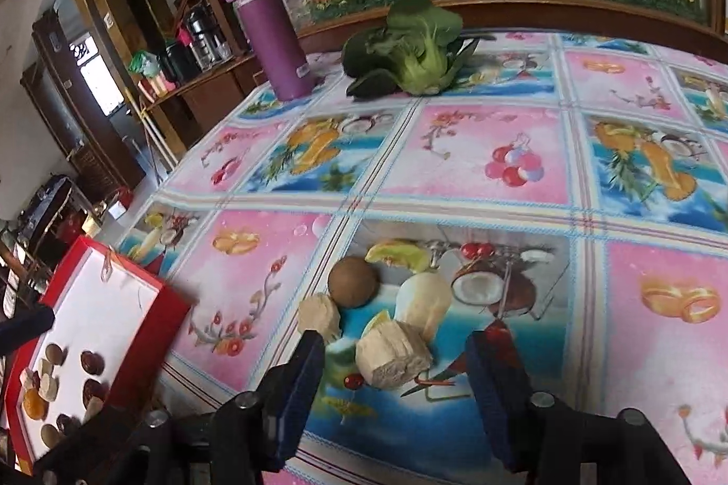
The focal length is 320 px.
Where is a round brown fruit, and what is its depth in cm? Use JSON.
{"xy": [352, 280], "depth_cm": 15.3}
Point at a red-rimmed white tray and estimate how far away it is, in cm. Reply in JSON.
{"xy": [128, 318], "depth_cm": 19.5}
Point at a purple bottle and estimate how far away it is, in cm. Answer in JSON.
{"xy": [268, 19], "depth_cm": 31.4}
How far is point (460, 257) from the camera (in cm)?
16.5
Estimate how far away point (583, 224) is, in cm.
15.7
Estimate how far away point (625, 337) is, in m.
0.115
